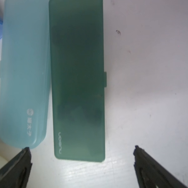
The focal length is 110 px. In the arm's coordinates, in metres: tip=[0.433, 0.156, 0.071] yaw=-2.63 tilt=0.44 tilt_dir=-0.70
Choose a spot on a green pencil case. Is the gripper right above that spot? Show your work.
Green pencil case: at (78, 91)
Spot straight below the gripper: (85, 135)
Error right in the picture ≈ -0.010 m
Error up in the picture ≈ 0.050 m
Picture right, in the arm's axes = (cos(yaw), sin(yaw)) = (cos(-2.63), sin(-2.63)) = (-0.872, -0.490)
Picture up, in the arm's axes = (-sin(yaw), cos(yaw)) = (0.490, -0.872)
Move = error right × picture right + error up × picture up = -0.010 × (-0.872, -0.490) + 0.050 × (0.490, -0.872) = (0.033, -0.039) m
Goal = tip + move = (0.433, 0.156) + (0.033, -0.039) = (0.466, 0.117) m
Distance to move = √(0.033² + (-0.039)²) = 0.051 m
Lined up (within 0.02 m)? 0.051 ≥ 0.02, so no
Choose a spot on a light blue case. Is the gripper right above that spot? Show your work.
Light blue case: at (24, 72)
Spot straight below the gripper: (85, 135)
Error right in the picture ≈ -0.090 m
Error up in the picture ≈ 0.074 m
Picture right, in the arm's axes = (cos(yaw), sin(yaw)) = (cos(-2.63), sin(-2.63)) = (-0.872, -0.490)
Picture up, in the arm's axes = (-sin(yaw), cos(yaw)) = (0.490, -0.872)
Move = error right × picture right + error up × picture up = -0.090 × (-0.872, -0.490) + 0.074 × (0.490, -0.872) = (0.115, -0.020) m
Goal = tip + move = (0.433, 0.156) + (0.115, -0.020) = (0.548, 0.136) m
Distance to move = √(0.115² + (-0.020)²) = 0.117 m
Lined up (within 0.02 m)? 0.117 ≥ 0.02, so no
